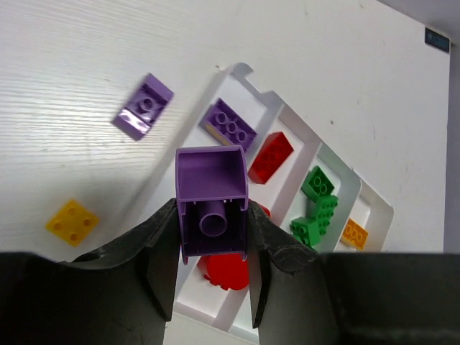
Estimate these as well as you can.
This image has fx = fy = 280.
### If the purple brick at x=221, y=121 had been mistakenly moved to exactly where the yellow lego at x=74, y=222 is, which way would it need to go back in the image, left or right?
Right

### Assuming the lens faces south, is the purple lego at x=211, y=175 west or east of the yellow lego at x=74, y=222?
West

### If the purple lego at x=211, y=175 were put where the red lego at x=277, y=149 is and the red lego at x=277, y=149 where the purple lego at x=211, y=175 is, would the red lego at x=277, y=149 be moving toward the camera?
Yes

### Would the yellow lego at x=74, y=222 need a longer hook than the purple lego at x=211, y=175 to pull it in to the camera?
Yes

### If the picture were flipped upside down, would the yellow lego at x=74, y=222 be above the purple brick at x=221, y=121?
Yes

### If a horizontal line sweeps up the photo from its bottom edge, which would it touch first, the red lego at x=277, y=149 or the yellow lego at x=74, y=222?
The yellow lego

